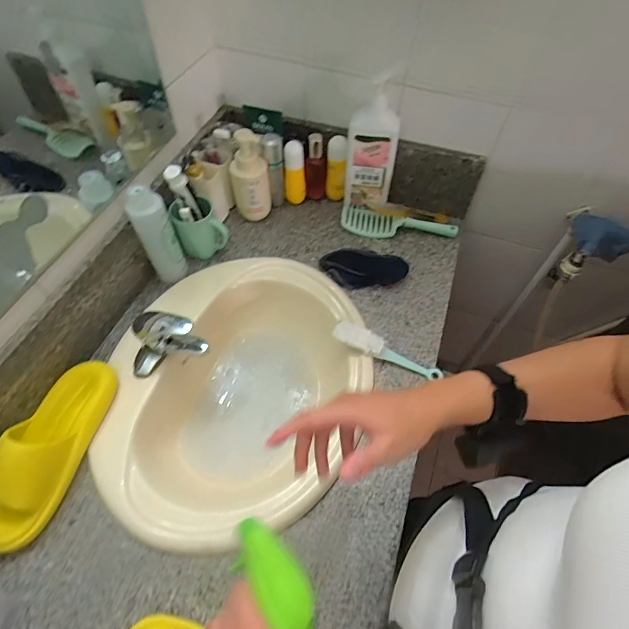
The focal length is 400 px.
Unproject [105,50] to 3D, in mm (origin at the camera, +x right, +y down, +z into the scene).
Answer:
(-442, -560, 851)

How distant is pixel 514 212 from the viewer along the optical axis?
2.982 ft

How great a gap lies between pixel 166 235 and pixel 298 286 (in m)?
0.266

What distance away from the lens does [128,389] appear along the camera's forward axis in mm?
668

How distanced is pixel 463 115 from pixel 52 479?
925 mm

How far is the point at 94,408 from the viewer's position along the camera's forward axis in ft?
2.086

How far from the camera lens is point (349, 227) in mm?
893

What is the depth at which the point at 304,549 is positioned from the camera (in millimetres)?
555

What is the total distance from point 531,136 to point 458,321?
576 millimetres

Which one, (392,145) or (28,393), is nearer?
(28,393)

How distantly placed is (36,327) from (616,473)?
0.694 m

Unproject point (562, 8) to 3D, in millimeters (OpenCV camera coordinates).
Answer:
(334, -412, 540)

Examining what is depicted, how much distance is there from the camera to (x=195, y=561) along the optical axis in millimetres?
551

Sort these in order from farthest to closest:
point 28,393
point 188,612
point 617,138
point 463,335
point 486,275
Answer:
point 463,335 > point 486,275 > point 617,138 > point 28,393 > point 188,612

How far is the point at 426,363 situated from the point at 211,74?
0.765 metres

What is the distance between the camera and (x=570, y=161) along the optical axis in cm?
83.3

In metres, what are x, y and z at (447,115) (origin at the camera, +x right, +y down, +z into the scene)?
(0.261, -0.389, 0.784)

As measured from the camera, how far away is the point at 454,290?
3.734ft

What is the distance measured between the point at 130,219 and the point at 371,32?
0.540 meters

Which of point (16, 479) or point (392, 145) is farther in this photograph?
point (392, 145)

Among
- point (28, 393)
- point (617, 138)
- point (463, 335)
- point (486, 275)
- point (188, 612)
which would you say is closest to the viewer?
point (188, 612)

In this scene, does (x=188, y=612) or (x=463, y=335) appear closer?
(x=188, y=612)

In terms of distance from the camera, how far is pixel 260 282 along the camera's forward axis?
825 mm
